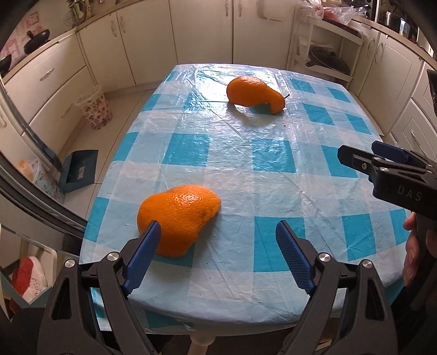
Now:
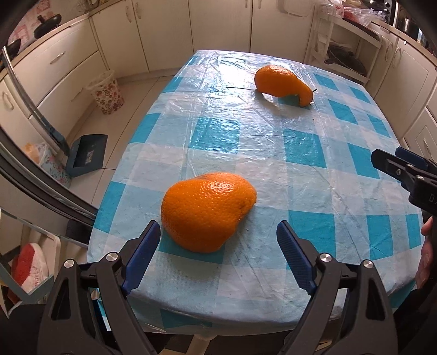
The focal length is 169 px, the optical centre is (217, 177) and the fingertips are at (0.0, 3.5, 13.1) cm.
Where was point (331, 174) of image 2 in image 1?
[301, 178]
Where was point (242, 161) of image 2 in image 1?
[209, 173]
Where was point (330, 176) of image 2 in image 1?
[300, 180]
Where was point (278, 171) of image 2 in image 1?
[245, 180]
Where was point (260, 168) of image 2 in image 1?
[227, 178]
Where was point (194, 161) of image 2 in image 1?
[167, 176]
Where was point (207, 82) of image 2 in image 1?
[183, 98]
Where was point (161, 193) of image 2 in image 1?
[138, 206]
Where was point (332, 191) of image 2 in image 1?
[301, 194]
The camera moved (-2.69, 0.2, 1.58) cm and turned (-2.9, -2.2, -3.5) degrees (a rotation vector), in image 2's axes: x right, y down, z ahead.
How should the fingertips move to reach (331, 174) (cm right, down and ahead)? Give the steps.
Match in image 1: (301, 178)
Lens distortion: too large to triangulate
Depth: about 16.8 cm
Right of the camera: about 13.7 cm
Down from the camera: about -0.3 cm
Offset = (right, down, depth) - fingertips = (13.7, -0.3, 16.8) - (0.0, 3.5, 13.1) = (13.7, -3.8, 3.7) cm
Between the fingers? no
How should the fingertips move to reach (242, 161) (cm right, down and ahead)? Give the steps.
Match in image 1: (209, 173)
Lens distortion: small
With the camera's turn undone = (209, 173) rotated by (2.9, 2.2, 3.5) degrees = (216, 164)
Shift in x = 216 - 242 = -26 px
Pixels from centre = 216 - 217 = -1 px
Depth = (focal length * move right - pixels from centre * move ahead) / shift = (169 * (-2.69) - (-1) * 1.58) / (-26) = (-454.61 - (-1.58)) / (-26) = -453.03 / (-26) = 17.4 cm
Right of the camera = (x - centre x) * depth / focal length = (242 - 217) * 17.4 / 169 = 2.6 cm
Down from the camera = (y - centre y) * depth / focal length = (161 - 177) * 17.4 / 169 = -1.6 cm
Offset = (right, down, depth) - fingertips = (2.6, -1.6, 17.4) - (0.0, 3.5, 13.1) = (2.6, -5.1, 4.3) cm
Between the fingers? no
